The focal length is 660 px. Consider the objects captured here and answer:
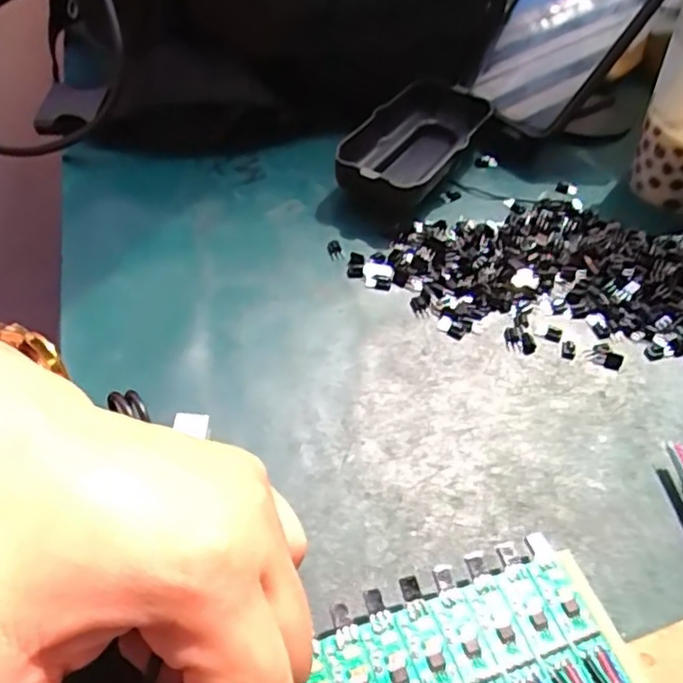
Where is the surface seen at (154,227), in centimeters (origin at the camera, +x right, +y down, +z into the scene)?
(-9.5, -5.8, 33.6)

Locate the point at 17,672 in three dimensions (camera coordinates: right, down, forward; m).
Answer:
(-0.068, 0.069, 0.139)

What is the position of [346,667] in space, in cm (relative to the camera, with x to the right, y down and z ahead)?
(0.1, 9.5, 19.2)

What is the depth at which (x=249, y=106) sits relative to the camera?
38.8 cm

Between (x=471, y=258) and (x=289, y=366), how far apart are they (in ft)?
0.35

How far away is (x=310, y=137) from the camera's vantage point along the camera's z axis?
0.39 meters

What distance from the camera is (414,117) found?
1.307 feet

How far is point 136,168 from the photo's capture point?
0.36 meters

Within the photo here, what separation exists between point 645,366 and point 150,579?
23.7 cm

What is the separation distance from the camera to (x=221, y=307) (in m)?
0.29

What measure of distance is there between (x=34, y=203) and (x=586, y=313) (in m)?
0.47

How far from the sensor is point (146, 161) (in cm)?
36.6

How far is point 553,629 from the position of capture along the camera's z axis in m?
0.20

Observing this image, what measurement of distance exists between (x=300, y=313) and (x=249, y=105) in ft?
0.52

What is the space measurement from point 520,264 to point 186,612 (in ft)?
0.77

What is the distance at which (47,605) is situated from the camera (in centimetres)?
14.2

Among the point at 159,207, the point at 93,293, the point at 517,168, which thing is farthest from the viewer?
the point at 517,168

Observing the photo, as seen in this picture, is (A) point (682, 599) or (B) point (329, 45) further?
(B) point (329, 45)

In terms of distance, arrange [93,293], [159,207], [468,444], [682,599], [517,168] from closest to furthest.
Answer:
[682,599], [468,444], [93,293], [159,207], [517,168]

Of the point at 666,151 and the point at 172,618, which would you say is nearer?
the point at 172,618

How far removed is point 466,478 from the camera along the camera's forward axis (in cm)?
24.7

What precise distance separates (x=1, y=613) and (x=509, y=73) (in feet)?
4.65
